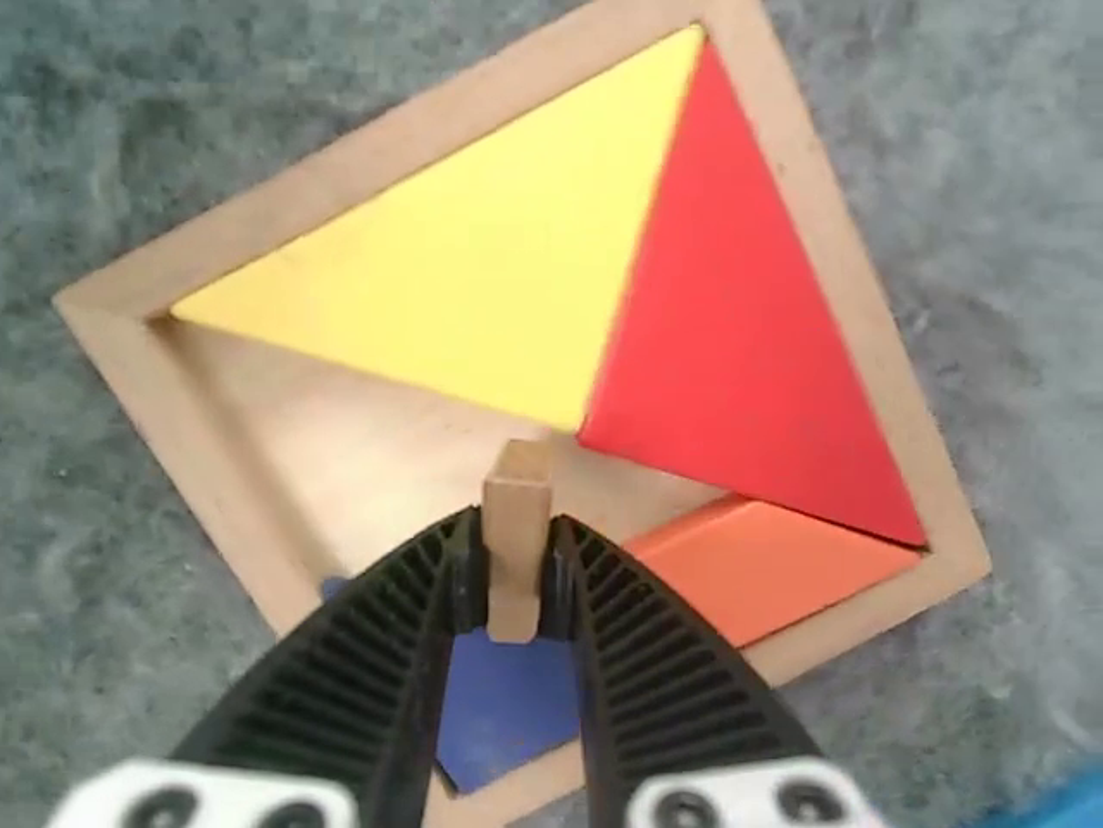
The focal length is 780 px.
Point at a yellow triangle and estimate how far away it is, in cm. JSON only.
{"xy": [473, 283], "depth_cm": 12.6}
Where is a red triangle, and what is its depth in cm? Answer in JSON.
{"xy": [729, 387], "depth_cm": 13.4}
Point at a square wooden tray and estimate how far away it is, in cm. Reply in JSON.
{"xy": [307, 464], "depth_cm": 13.5}
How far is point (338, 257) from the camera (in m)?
0.124
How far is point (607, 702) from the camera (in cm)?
8.8
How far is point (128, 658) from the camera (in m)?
0.141
